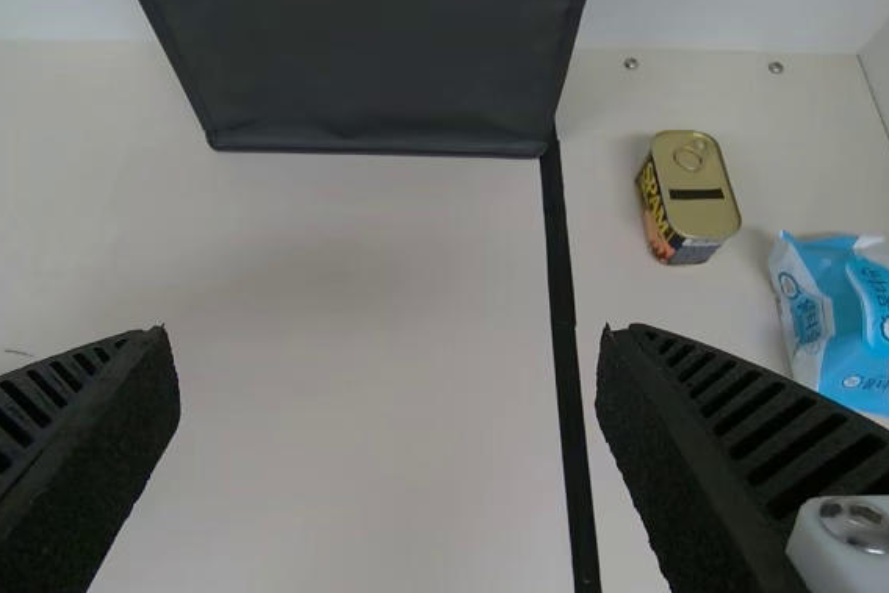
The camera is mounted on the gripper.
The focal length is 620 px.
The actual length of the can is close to 108 mm.
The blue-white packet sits 415 mm from the camera.
